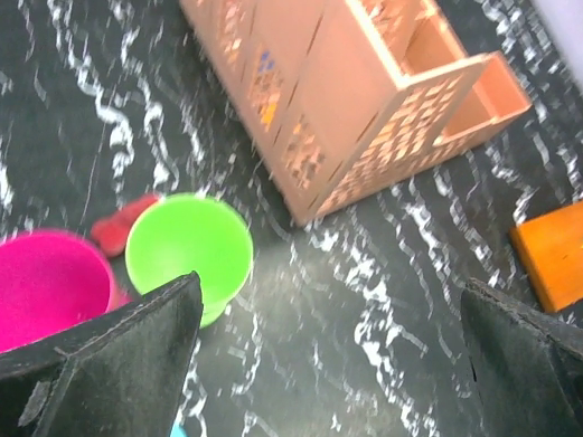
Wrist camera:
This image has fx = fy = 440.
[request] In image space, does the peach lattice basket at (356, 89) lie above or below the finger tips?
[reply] The peach lattice basket at (356, 89) appears above the finger tips in the 2D image.
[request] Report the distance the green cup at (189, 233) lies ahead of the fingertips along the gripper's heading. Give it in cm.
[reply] Only counting the approach direction, the green cup at (189, 233) is forward of the fingertip plane by 13.2 cm.
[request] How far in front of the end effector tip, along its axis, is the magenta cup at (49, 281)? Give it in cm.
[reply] Projected onto the approach axis, the distance from the fingertips to the magenta cup at (49, 281) comes to 8.7 cm.
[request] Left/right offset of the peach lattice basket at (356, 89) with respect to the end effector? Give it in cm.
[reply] The arm's lateral step to align the jaws with the peach lattice basket at (356, 89) is 1.5 cm to the right.
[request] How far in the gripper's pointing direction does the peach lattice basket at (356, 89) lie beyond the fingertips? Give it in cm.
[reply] The forward distance from the fingertips along the approach axis to the peach lattice basket at (356, 89) is 18.4 cm.
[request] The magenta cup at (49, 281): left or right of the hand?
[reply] For alignment with the magenta cup at (49, 281), the direction of travel is left.
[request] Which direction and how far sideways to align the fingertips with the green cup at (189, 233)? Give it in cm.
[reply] The horizontal offset in the image from the tool tip to the green cup at (189, 233) is 10.9 cm to the left.
